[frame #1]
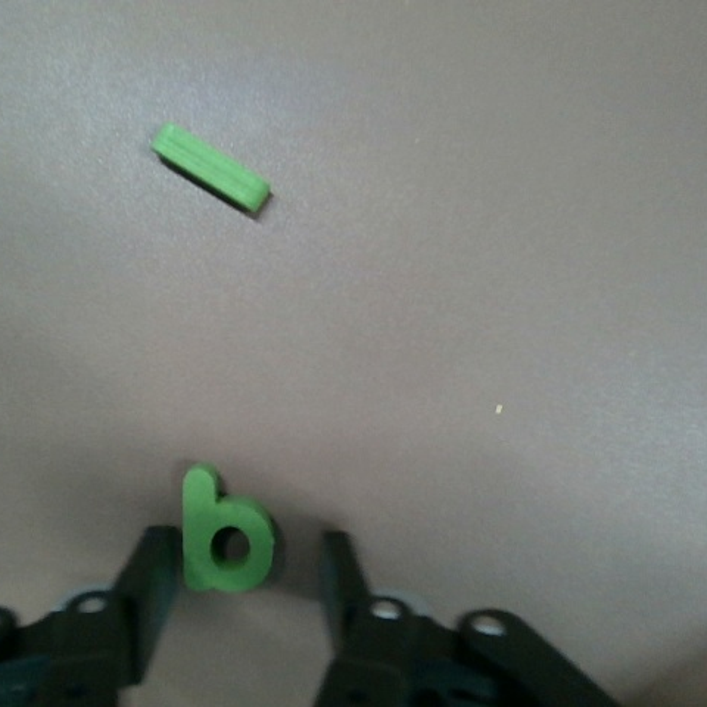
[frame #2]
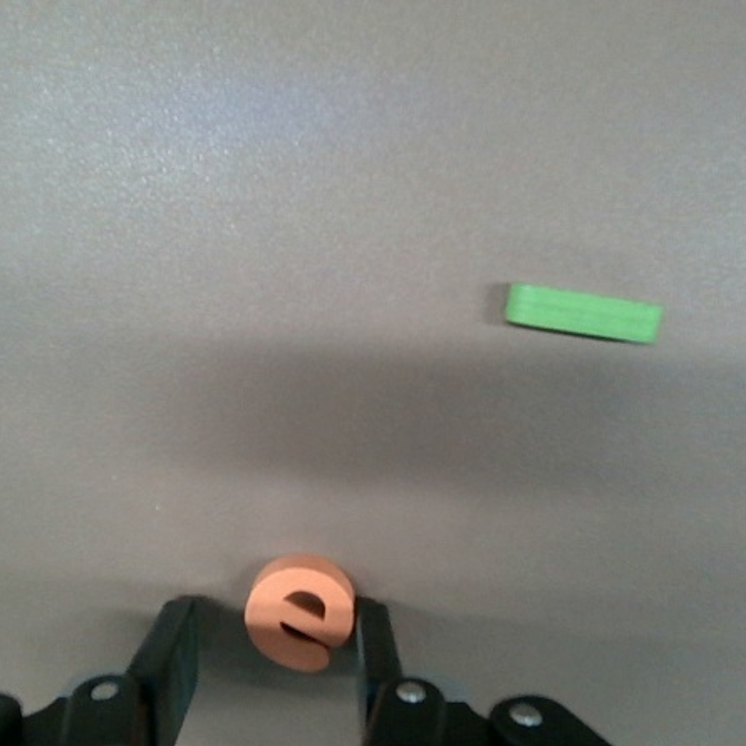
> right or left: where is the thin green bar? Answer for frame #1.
left
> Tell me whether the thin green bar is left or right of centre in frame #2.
right
